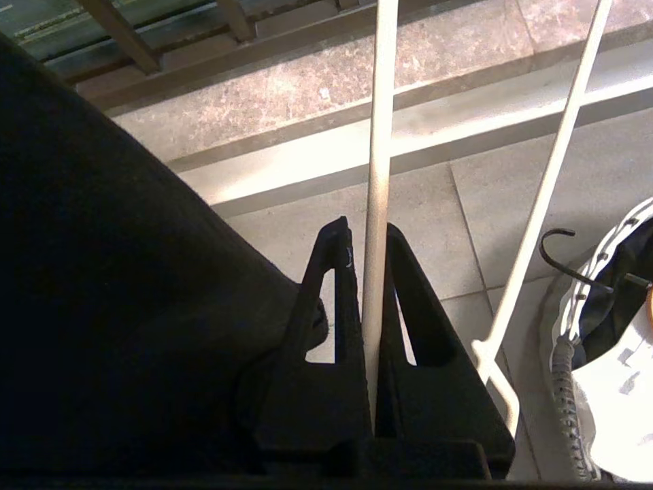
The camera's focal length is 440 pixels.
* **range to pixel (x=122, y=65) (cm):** 55.2
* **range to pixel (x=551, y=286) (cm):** 70.1
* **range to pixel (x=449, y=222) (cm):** 75.3
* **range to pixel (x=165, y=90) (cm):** 57.1
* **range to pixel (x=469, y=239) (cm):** 74.2
